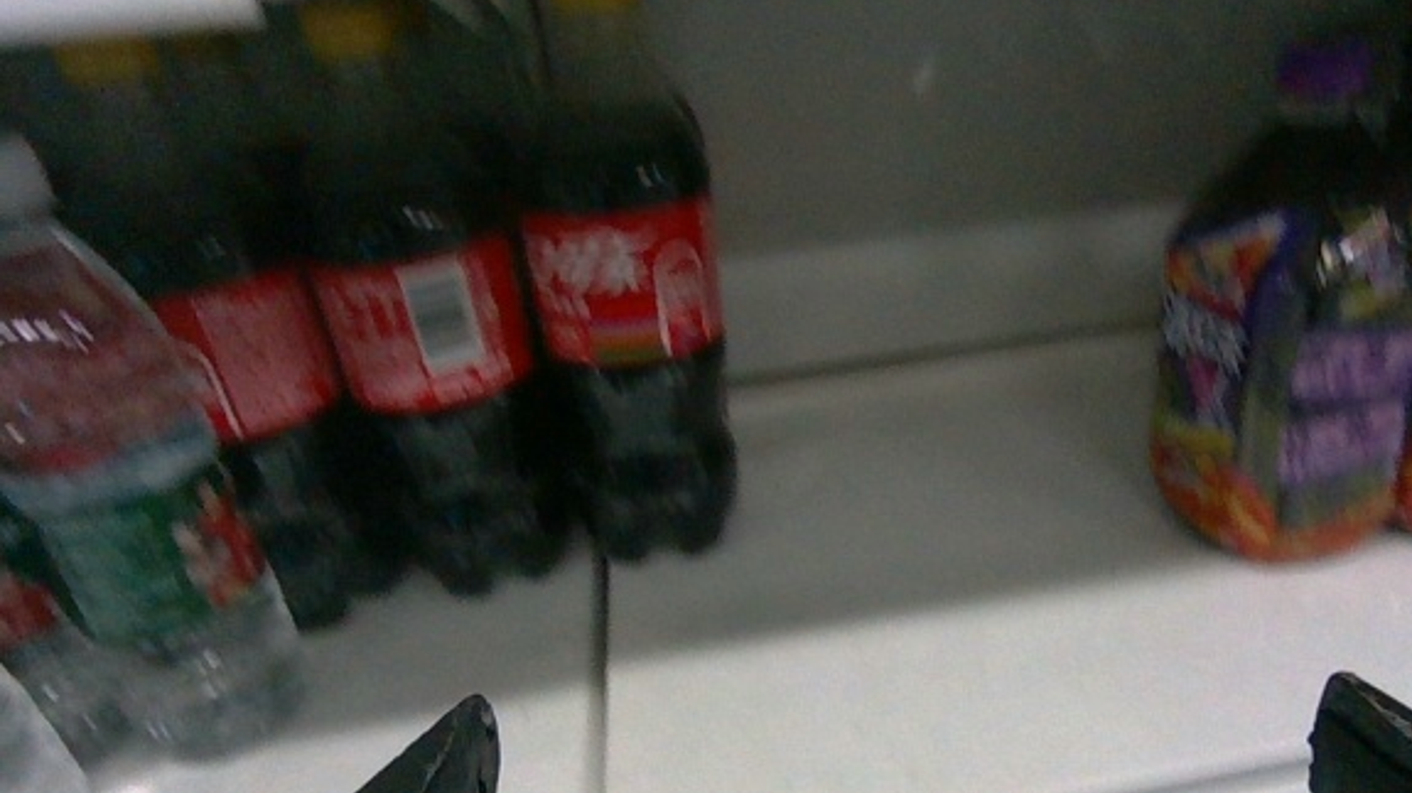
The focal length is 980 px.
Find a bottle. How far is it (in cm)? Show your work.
Pixel: (624, 273)
Edges: (532, 267), (713, 250)
Size in pixels = √((713 − 532)² + (267 − 250)²) = 182 px
Real size ≈ 7.0 cm
Depth = focal length × real size / size in pixels = 980 × 7.0 / 182 = 37.7 cm
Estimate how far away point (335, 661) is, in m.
0.411
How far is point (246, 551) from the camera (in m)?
0.358
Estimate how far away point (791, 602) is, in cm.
41.8
